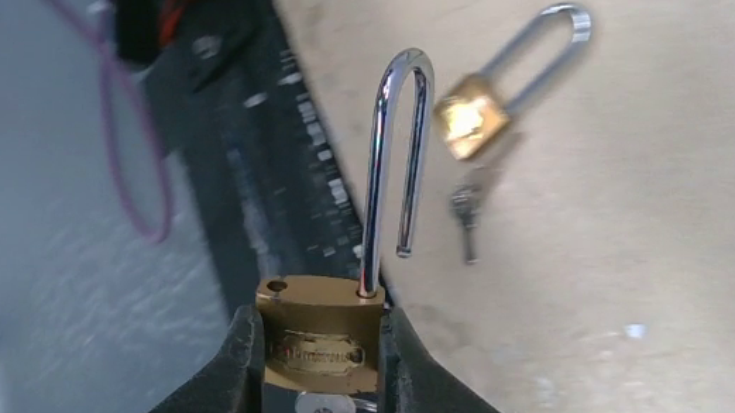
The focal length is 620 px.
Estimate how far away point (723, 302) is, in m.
0.21
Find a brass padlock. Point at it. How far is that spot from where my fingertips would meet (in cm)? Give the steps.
Where the fingertips would meet: pixel (327, 317), depth: about 15.0 cm
Brass padlock: pixel (474, 112), depth: about 26.4 cm
Forward = object depth - fingertip depth = 26.4 - 15.0 = 11.4 cm
Right of the fingertips: about 6.2 cm
Down from the fingertips: about -7.7 cm
Distance = sqrt(forward^2 + right^2 + down^2) = sqrt(11.4^2 + 6.2^2 + (-7.7)^2) = 15.1 cm
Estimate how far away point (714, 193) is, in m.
0.21
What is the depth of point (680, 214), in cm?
22.0
